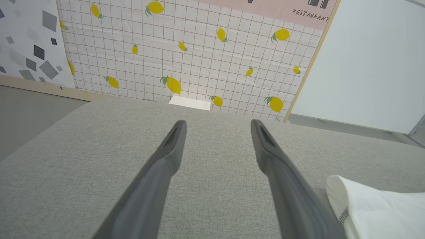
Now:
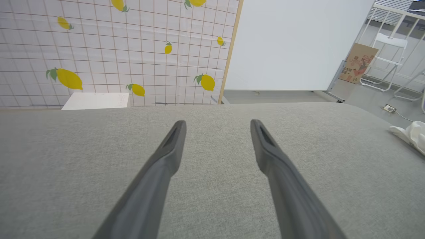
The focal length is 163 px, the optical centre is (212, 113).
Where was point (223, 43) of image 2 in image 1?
[299, 72]
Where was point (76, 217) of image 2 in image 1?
[226, 164]
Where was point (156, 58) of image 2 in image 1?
[238, 78]
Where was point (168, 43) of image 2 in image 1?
[250, 67]
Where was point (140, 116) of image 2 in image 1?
[242, 120]
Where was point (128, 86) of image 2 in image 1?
[211, 97]
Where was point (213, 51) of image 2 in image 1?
[288, 78]
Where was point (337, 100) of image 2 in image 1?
[419, 146]
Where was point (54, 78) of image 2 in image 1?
[164, 83]
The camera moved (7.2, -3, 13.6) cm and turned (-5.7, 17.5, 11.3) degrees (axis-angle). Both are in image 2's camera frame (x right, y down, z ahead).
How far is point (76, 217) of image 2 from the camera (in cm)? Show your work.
In image 1: (226, 164)
Lens distortion: too large to triangulate
Estimated depth ≈ 13.3 cm
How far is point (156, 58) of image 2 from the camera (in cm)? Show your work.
In image 1: (238, 78)
Lens distortion: small
Corrected for the turn = (238, 78) rotated by (5.7, -17.5, -11.3) degrees = (179, 61)
Shift in x = 179 − 156 = 23 px
Pixels from centre = 179 − 212 = -33 px
Depth = (focal length × move right − pixels from centre × move ahead) ÷ shift = (163 × 7.2 − (-33) × 13.6) ÷ 23 = (1173.6 − (-448.8)) ÷ 23 = 1622.4 ÷ 23 = 70.5 cm
